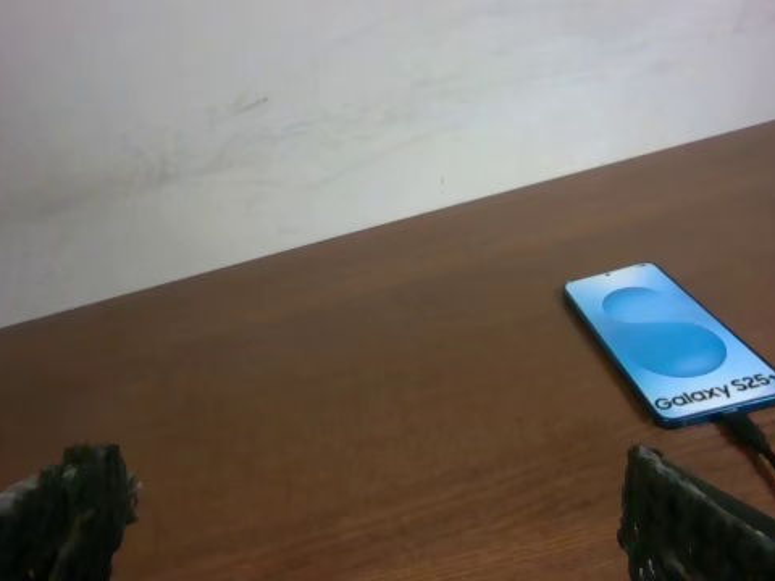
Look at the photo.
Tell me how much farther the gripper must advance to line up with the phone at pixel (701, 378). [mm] About 183 millimetres, forward only.
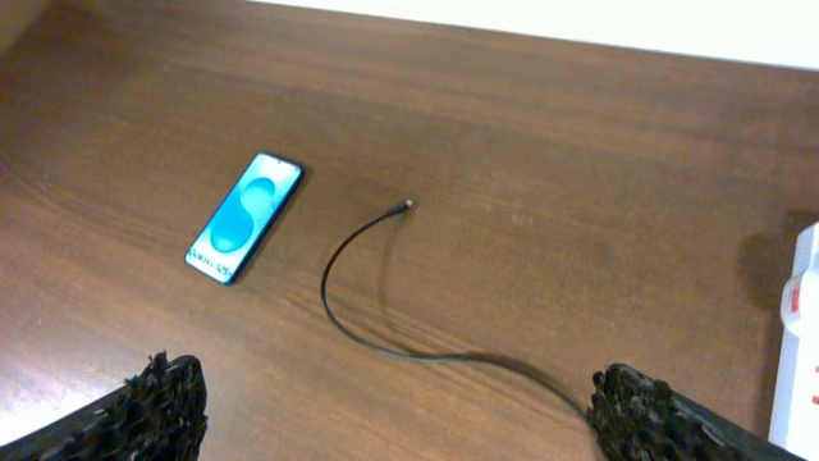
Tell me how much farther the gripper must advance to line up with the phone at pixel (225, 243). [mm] About 347 millimetres, forward only.
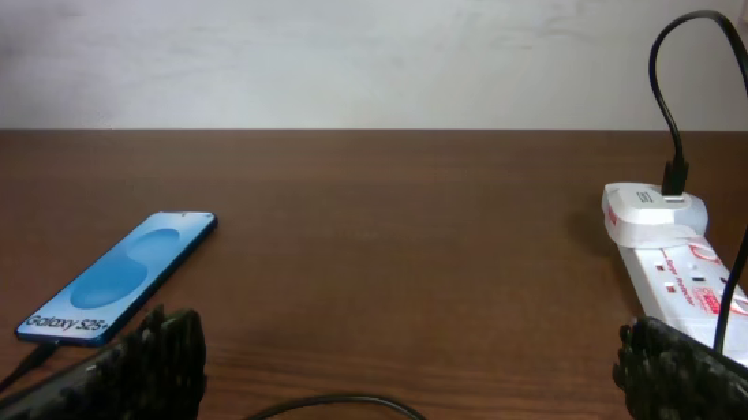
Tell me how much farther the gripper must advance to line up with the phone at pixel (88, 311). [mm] About 184 millimetres, forward only.
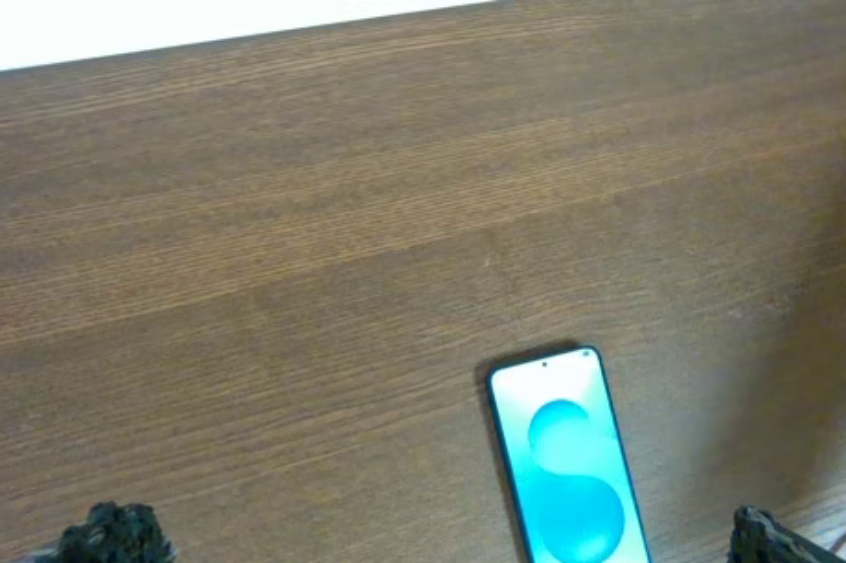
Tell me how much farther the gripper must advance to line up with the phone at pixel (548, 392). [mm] About 243 millimetres, forward only.
